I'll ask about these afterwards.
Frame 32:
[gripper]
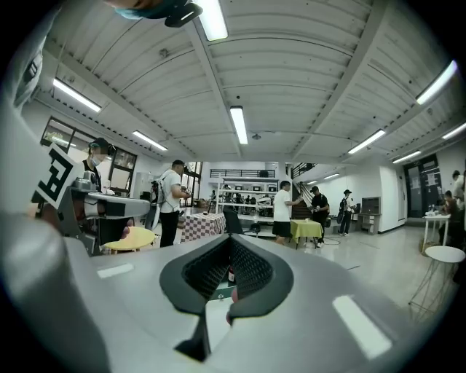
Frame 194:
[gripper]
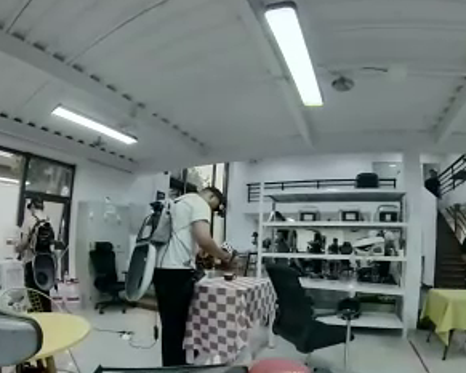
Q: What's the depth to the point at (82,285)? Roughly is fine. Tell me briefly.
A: Close to 3.9 m.
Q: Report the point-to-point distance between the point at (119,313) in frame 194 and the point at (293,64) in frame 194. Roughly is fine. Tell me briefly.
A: Somewhere around 4.0 m.
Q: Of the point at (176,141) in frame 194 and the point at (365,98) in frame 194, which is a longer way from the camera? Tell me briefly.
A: Looks like the point at (176,141) in frame 194.
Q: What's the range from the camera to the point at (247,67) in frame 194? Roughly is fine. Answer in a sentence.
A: It's roughly 2.6 m from the lens.
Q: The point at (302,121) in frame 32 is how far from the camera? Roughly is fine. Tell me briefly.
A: 2.4 m.
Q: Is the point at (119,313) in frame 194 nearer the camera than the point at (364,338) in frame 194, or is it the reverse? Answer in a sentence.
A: That would be the point at (364,338) in frame 194.
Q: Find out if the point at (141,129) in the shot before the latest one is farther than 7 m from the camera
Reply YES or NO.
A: NO.
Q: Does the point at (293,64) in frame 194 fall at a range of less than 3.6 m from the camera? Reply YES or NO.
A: YES.
